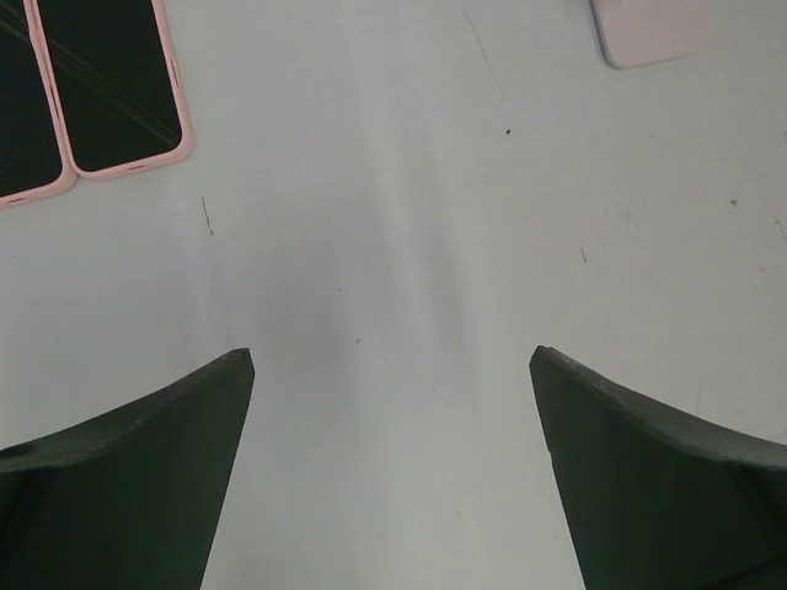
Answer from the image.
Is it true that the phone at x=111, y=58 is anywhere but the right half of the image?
Yes.
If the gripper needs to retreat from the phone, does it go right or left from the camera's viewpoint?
Right.
